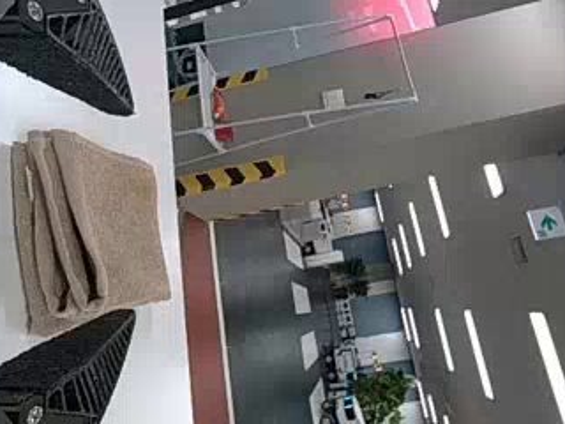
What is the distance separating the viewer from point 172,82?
2608 millimetres

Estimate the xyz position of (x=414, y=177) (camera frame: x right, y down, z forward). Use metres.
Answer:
(0.956, -0.251, 2.775)

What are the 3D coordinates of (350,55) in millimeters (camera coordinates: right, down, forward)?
(419, -966, 2354)

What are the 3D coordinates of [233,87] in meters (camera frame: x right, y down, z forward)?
(-0.314, -0.804, 2.472)

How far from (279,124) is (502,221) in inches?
116.77

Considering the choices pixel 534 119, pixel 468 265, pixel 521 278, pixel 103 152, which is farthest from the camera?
pixel 468 265

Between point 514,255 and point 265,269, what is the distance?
2.857 m

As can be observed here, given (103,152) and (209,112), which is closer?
(103,152)

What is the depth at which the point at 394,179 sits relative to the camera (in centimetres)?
277.0

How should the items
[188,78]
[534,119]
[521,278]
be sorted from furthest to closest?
[521,278]
[188,78]
[534,119]

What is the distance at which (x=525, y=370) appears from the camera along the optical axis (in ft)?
13.698

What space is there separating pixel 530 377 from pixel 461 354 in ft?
9.706

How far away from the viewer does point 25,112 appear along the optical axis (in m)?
0.373

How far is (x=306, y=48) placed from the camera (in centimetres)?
240.9

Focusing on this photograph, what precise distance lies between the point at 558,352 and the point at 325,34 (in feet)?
10.937

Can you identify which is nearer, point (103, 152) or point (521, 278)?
point (103, 152)

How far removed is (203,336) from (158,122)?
241.2 cm

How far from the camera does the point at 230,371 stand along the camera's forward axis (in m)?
3.160

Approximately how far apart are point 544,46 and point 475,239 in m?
3.339

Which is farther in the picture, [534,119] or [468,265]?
[468,265]

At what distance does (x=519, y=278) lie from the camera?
3.854 m

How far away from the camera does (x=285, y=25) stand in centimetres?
250.1

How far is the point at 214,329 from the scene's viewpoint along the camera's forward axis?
3.012 meters
